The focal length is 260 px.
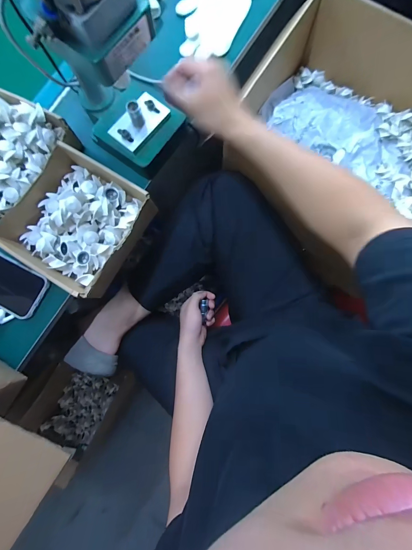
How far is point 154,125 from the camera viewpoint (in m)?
0.45

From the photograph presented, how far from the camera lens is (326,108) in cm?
62.8

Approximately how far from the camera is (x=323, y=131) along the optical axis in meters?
0.61

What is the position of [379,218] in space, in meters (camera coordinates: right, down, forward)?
(0.221, -0.072, 0.319)

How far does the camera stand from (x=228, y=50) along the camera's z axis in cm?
51.3

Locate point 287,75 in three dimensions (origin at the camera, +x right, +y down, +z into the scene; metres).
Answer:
(0.221, -0.538, 0.674)

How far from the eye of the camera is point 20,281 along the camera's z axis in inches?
20.67

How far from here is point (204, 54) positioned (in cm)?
50.9

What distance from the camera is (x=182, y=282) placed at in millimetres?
591

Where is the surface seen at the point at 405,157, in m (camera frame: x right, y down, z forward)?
(0.490, -0.289, 0.610)

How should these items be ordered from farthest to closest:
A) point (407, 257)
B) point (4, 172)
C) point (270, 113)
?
1. point (270, 113)
2. point (4, 172)
3. point (407, 257)

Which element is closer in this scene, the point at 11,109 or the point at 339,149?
the point at 11,109

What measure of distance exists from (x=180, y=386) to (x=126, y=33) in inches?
21.38

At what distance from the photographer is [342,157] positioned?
0.60 meters

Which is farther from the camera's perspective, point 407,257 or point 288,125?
point 288,125

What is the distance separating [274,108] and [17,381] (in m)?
0.79

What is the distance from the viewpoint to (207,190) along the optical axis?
50.6 centimetres

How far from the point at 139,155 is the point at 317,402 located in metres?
0.45

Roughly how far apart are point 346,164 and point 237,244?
1.173 ft

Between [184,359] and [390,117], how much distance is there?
29.73 inches

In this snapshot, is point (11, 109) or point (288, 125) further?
point (288, 125)

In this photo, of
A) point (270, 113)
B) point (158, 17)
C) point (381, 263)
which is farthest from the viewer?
point (270, 113)

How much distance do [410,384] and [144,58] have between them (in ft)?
2.24
